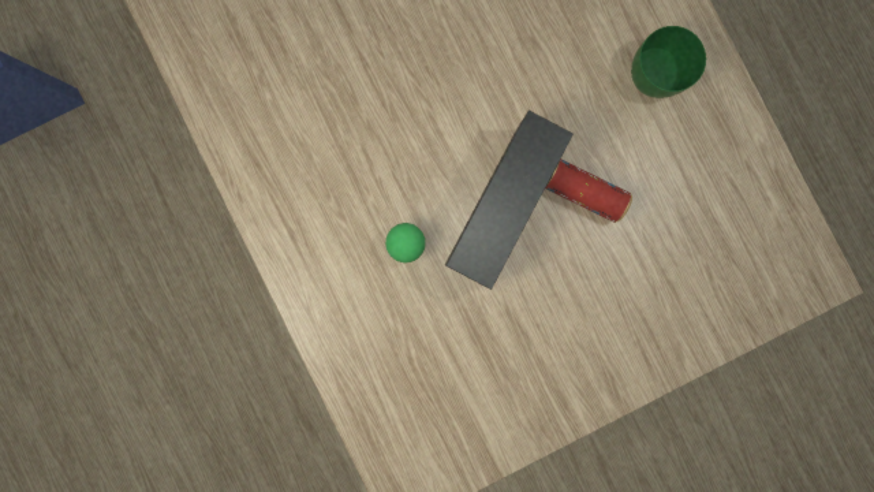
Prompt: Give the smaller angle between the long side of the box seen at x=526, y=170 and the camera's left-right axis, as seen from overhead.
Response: Approx. 62 degrees.

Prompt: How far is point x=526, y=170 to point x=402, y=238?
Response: Approx. 21.2 cm.

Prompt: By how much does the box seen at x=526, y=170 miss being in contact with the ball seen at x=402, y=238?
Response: Approx. 4.0 cm.

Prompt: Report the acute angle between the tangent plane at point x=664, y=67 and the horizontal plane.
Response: Approx. 0 degrees.

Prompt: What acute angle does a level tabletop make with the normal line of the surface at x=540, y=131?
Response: Approx. 90 degrees.

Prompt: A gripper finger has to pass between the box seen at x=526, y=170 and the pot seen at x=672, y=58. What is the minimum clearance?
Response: Approx. 15.8 cm.

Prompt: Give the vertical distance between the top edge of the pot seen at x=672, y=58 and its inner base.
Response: Approx. 6.1 cm.

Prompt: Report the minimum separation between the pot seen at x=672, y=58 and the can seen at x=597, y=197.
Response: Approx. 15.5 cm.

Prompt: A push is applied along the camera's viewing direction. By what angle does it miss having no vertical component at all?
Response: Approx. 88 degrees.

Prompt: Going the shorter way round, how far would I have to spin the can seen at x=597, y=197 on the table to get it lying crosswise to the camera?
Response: Approx. 26 degrees.

